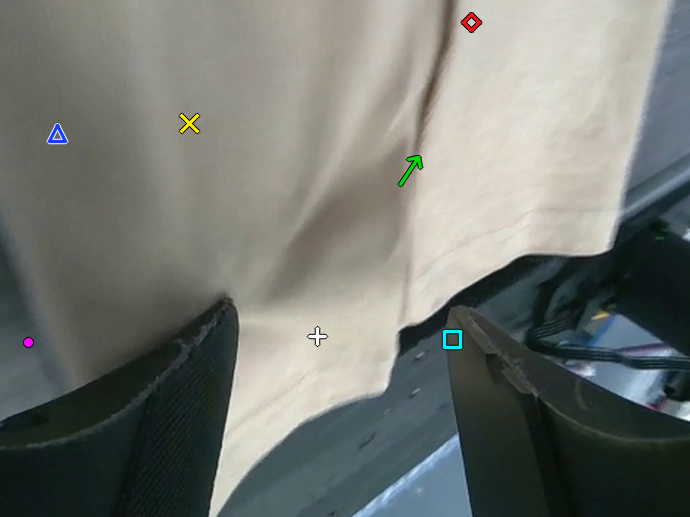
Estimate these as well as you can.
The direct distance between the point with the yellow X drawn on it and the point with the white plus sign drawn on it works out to 81 millimetres.
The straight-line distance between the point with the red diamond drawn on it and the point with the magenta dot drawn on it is 133 millimetres.
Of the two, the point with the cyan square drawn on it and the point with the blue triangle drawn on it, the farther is the point with the cyan square drawn on it.
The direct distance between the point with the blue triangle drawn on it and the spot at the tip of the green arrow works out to 99 millimetres.
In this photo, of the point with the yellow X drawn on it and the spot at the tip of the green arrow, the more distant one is the spot at the tip of the green arrow.
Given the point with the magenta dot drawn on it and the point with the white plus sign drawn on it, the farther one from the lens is the point with the white plus sign drawn on it.
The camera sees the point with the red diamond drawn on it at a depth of 153 millimetres.
